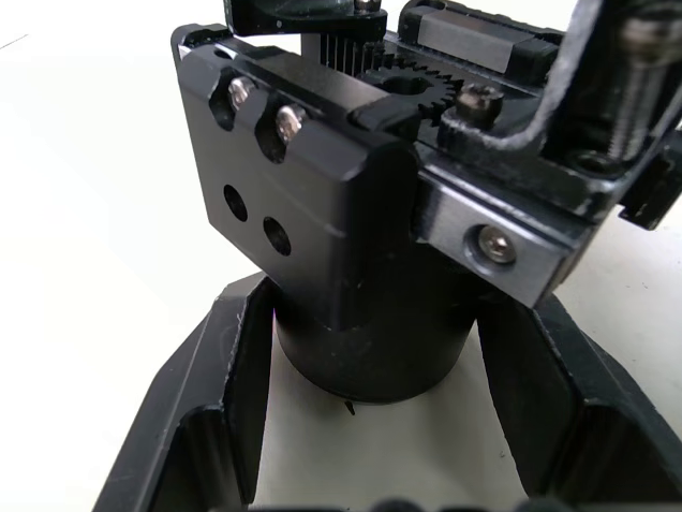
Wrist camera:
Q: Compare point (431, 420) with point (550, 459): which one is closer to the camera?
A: Point (550, 459)
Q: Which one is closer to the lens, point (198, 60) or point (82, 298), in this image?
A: Point (198, 60)
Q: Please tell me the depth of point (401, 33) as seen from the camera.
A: Around 7.6cm
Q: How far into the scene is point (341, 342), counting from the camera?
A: Around 7.7cm
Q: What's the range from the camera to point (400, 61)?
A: Around 7.1cm
